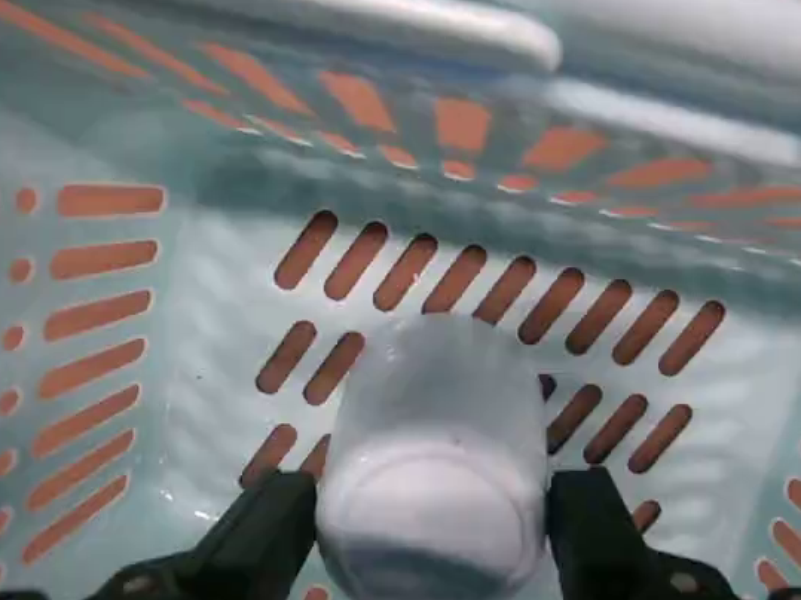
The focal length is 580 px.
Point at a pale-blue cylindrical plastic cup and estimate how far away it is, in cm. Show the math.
Pixel: (427, 483)
Edge pixels: (327, 459), (549, 479)
Apparent span = sqrt((549 - 327)**2 + (479 - 459)**2) = 223 px
True span ~ 5.0 cm
Distance = focal length * true span / apparent span = 580 * 5.0 / 223 = 13.0 cm
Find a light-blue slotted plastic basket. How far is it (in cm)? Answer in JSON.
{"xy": [128, 314], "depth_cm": 18.5}
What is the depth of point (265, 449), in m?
0.220
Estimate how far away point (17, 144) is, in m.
0.124
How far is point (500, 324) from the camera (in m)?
0.214
